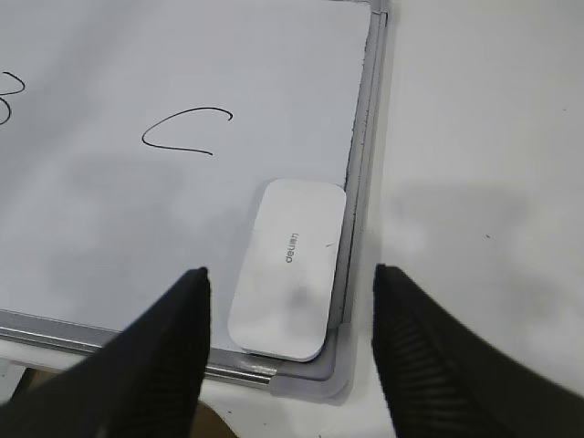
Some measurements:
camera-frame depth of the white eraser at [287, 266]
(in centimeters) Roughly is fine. 29 centimetres
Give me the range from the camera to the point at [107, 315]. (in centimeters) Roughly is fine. 32 centimetres
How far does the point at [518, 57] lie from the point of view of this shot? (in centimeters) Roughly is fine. 46 centimetres
